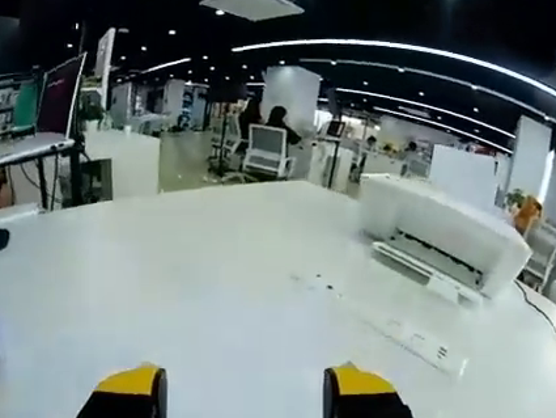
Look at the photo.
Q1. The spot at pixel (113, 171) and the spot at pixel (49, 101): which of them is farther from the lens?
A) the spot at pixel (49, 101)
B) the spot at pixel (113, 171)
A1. B

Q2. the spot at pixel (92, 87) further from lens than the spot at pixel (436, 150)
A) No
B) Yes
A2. B

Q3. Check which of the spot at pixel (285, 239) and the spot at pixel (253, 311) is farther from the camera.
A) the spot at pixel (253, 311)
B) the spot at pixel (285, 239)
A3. B

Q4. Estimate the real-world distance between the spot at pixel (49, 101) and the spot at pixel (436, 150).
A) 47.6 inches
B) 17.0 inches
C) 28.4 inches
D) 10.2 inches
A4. A

